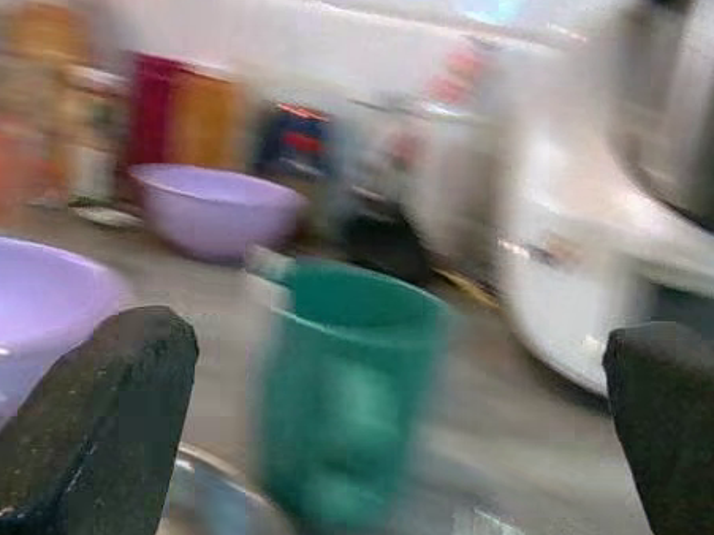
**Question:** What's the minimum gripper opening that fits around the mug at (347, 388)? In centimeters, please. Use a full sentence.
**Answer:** The mug at (347, 388) has a width of 7cm.

